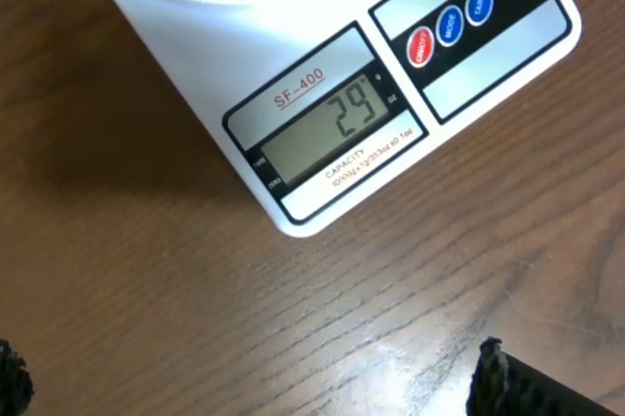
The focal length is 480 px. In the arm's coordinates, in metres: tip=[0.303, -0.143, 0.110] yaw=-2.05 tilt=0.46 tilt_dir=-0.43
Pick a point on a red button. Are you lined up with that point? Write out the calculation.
Red button: pixel (421, 47)
Where the gripper would land: (254, 285)
Error right in the picture ~ 0.066 m
Error up in the picture ~ 0.102 m
Picture right, in the arm's axes = (cos(yaw), sin(yaw)) = (cos(-2.05), sin(-2.05)) = (-0.461, -0.887)
Picture up, in the arm's axes = (-sin(yaw), cos(yaw)) = (0.887, -0.461)
Move = error right * picture right + error up * picture up = 0.066 * (-0.461, -0.887) + 0.102 * (0.887, -0.461) = (0.060, -0.106) m
Goal = tip + move = (0.303, -0.143) + (0.060, -0.106) = (0.363, -0.249) m
Distance to move = sqrt(0.060**2 + (-0.106)**2) = 0.122 m
Lined up (within 0.02 m)? 0.122 >= 0.02, so no
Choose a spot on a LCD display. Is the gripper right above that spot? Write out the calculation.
LCD display: pixel (329, 120)
Where the gripper would land: (254, 285)
Error right in the picture ~ 0.029 m
Error up in the picture ~ 0.072 m
Picture right, in the arm's axes = (cos(yaw), sin(yaw)) = (cos(-2.05), sin(-2.05)) = (-0.461, -0.887)
Picture up, in the arm's axes = (-sin(yaw), cos(yaw)) = (0.887, -0.461)
Move = error right * picture right + error up * picture up = 0.029 * (-0.461, -0.887) + 0.072 * (0.887, -0.461) = (0.050, -0.059) m
Goal = tip + move = (0.303, -0.143) + (0.050, -0.059) = (0.353, -0.202) m
Distance to move = sqrt(0.050**2 + (-0.059)**2) = 0.077 m
Lined up (within 0.02 m)? 0.077 >= 0.02, so no
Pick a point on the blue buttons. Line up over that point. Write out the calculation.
Blue buttons: pixel (481, 6)
Where the gripper would land: (254, 285)
Error right in the picture ~ 0.091 m
Error up in the picture ~ 0.118 m
Picture right, in the arm's axes = (cos(yaw), sin(yaw)) = (cos(-2.05), sin(-2.05)) = (-0.461, -0.887)
Picture up, in the arm's axes = (-sin(yaw), cos(yaw)) = (0.887, -0.461)
Move = error right * picture right + error up * picture up = 0.091 * (-0.461, -0.887) + 0.118 * (0.887, -0.461) = (0.063, -0.135) m
Goal = tip + move = (0.303, -0.143) + (0.063, -0.135) = (0.366, -0.278) m
Distance to move = sqrt(0.063**2 + (-0.135)**2) = 0.149 m
Lined up before moving (within 0.02 m)? 0.149 >= 0.02, so no
